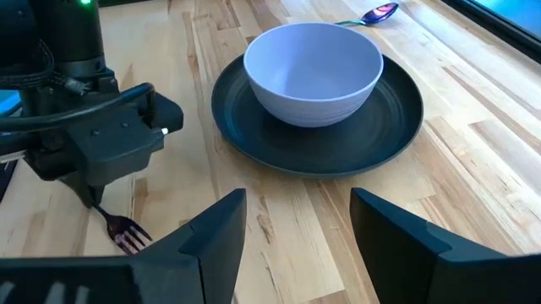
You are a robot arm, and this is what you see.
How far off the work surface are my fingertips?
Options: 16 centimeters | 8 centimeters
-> 16 centimeters
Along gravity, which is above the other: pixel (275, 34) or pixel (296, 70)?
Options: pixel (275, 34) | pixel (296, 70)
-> pixel (275, 34)
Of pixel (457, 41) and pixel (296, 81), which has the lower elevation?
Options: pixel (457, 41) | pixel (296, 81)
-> pixel (457, 41)
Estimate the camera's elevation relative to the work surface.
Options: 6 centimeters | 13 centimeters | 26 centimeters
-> 26 centimeters
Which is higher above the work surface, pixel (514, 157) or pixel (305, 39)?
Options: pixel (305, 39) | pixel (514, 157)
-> pixel (305, 39)
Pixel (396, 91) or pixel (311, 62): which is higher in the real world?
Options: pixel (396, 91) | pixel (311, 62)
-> pixel (311, 62)
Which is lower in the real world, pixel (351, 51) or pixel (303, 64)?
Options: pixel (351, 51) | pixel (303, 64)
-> pixel (303, 64)
